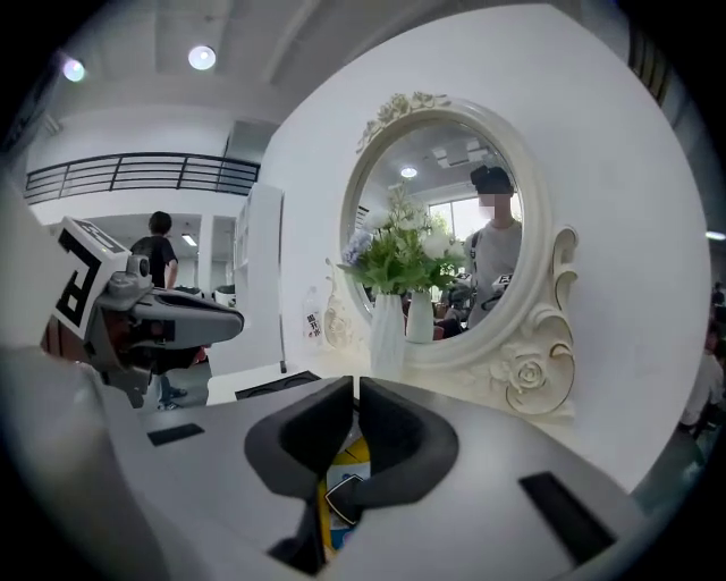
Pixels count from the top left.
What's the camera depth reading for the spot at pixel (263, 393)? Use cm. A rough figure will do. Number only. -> 33
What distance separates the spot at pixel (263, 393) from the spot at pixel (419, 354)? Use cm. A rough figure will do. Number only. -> 36
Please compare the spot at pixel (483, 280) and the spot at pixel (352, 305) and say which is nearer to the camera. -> spot at pixel (483, 280)
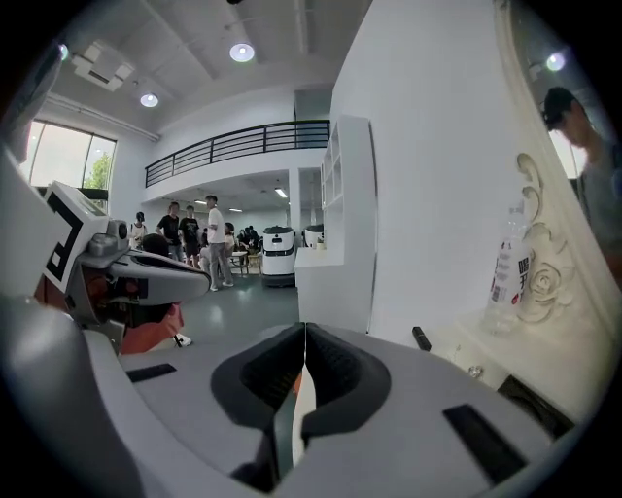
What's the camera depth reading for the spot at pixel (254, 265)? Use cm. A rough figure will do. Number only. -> 363
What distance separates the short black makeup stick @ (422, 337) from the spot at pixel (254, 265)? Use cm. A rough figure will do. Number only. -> 375
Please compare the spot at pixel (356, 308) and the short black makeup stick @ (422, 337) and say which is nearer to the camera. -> short black makeup stick @ (422, 337)
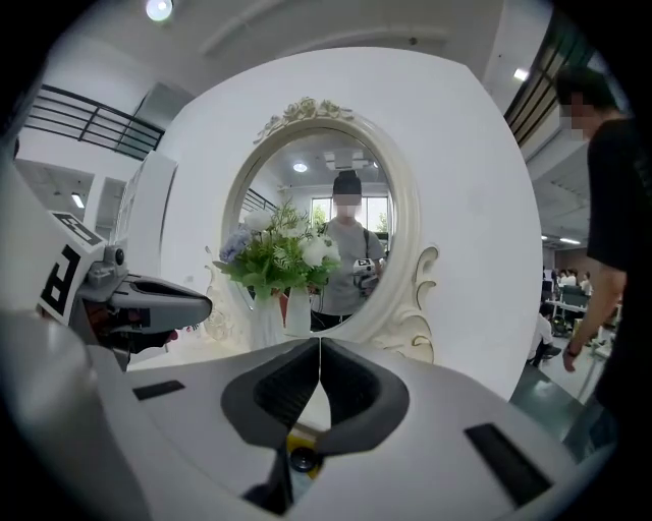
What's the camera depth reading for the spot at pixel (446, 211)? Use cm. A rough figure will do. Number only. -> 28
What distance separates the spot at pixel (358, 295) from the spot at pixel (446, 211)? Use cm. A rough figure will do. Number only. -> 28
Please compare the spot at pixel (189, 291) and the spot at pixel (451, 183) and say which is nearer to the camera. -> spot at pixel (189, 291)
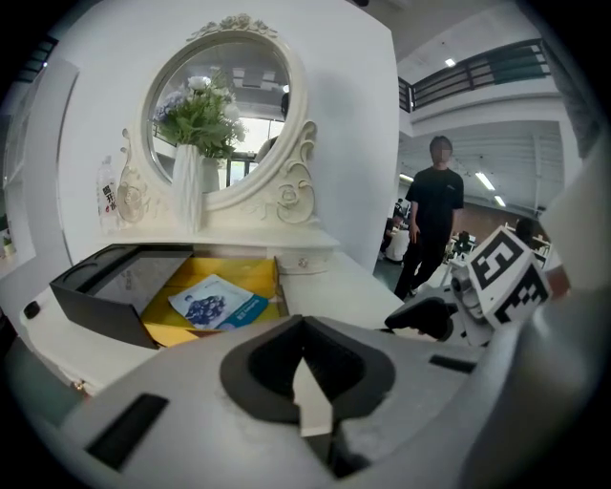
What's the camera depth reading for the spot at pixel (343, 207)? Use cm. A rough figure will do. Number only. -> 50
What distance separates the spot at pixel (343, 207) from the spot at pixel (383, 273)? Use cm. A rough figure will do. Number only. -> 219
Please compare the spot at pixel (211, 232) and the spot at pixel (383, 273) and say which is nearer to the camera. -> spot at pixel (211, 232)
